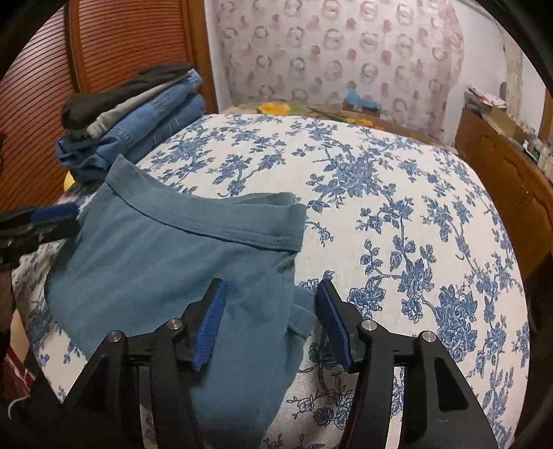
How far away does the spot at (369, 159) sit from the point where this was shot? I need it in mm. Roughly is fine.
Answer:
225
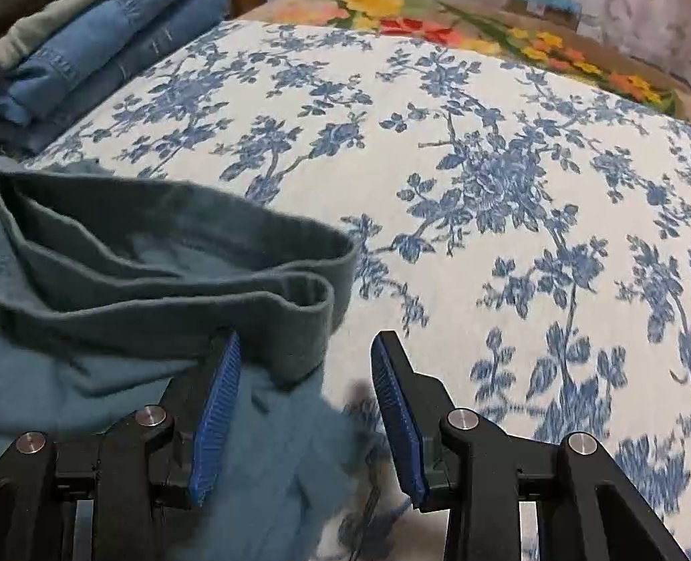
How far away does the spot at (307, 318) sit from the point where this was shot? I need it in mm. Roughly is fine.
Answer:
120
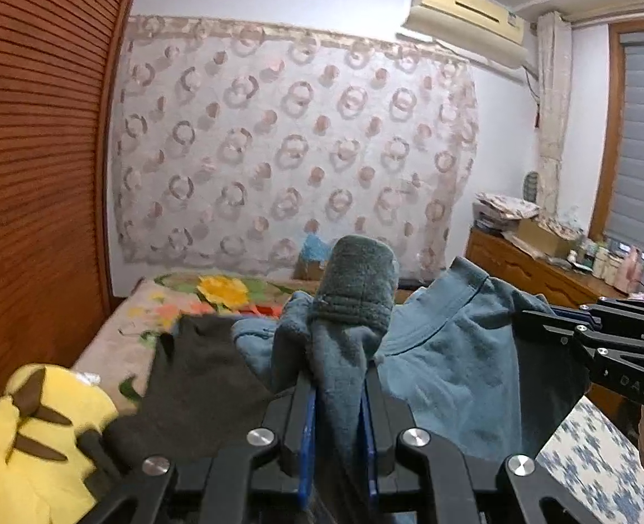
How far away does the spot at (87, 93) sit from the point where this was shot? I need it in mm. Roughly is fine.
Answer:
737
